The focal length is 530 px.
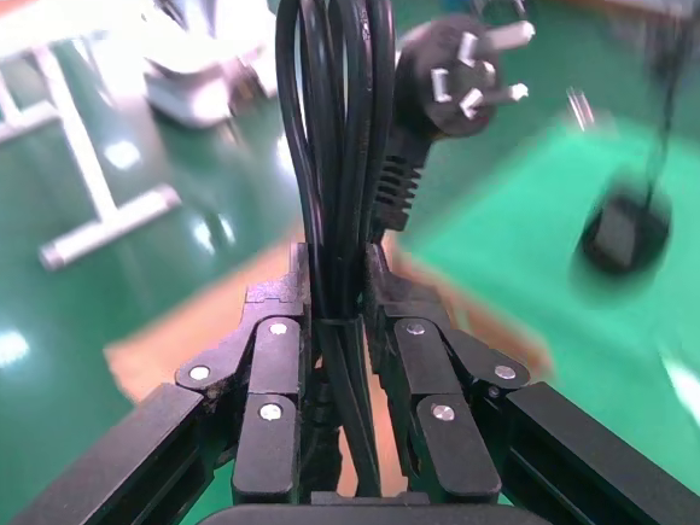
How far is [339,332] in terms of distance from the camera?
159mm

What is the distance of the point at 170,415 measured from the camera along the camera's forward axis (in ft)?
0.306

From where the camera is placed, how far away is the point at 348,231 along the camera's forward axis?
0.152 metres

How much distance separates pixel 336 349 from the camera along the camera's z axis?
0.158 meters

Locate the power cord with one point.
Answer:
(334,121)

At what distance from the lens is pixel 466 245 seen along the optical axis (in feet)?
2.069

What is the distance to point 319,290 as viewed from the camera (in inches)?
6.21

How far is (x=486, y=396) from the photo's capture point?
4.31 inches

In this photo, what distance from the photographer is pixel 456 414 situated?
3.85 inches
